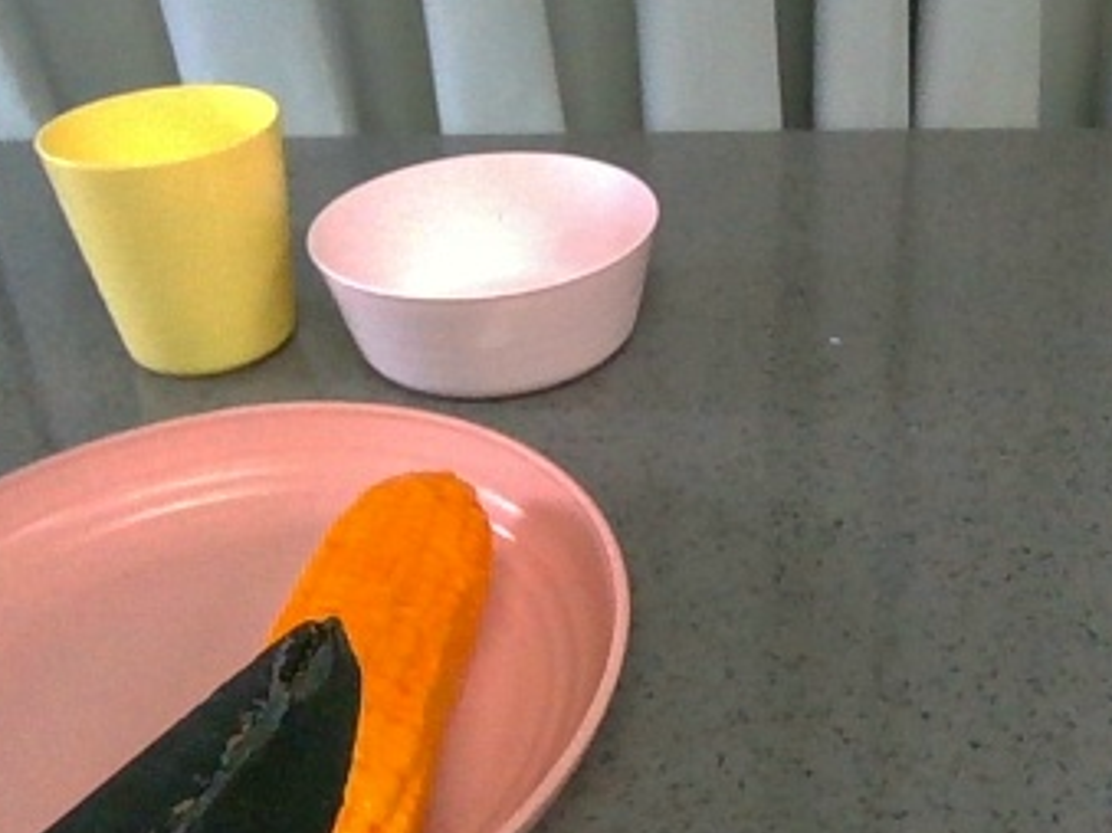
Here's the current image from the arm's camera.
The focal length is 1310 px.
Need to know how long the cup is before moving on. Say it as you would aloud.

ten centimetres

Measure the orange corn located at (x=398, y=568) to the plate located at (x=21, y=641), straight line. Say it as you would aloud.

eleven centimetres

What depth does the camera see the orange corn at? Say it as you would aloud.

thirty centimetres

